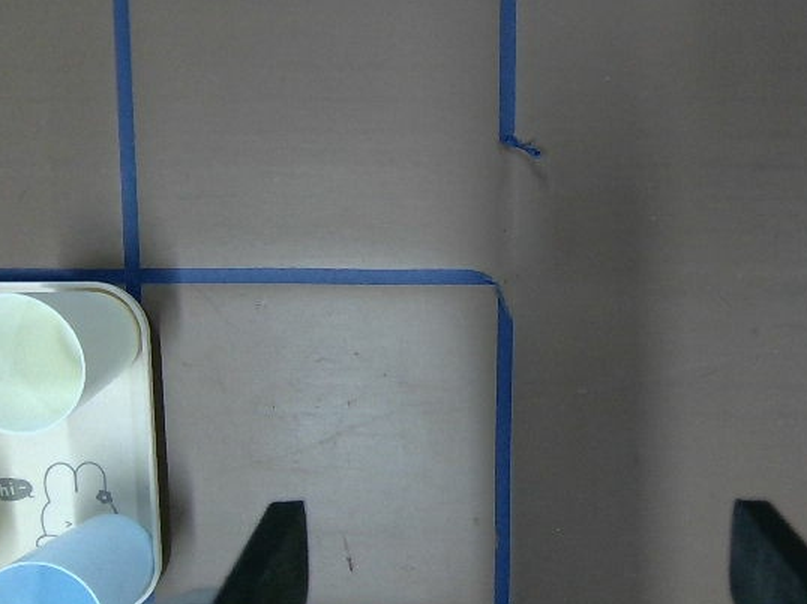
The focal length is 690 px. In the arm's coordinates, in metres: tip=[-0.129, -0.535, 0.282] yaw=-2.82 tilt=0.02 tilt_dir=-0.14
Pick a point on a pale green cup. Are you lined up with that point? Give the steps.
Pale green cup: pixel (32, 369)
Going straight down, the gripper lands at: (501, 312)
Error right in the image: about -0.294 m
Error up in the image: about -0.033 m
Image right, in the arm's axes = (cos(yaw), sin(yaw)) = (cos(-2.82), sin(-2.82)) = (-0.949, -0.316)
Image up, in the arm's axes = (-sin(yaw), cos(yaw)) = (0.316, -0.949)
Move = error right * image right + error up * image up = -0.294 * (-0.949, -0.316) + (-0.033) * (0.316, -0.949) = (0.269, 0.124) m
New position = tip + move = (-0.129, -0.535) + (0.269, 0.124) = (0.140, -0.411) m
Length of the move = sqrt(0.269^2 + 0.124^2) = 0.296 m
Lined up (within 0.02 m)? 0.296 >= 0.02, so no
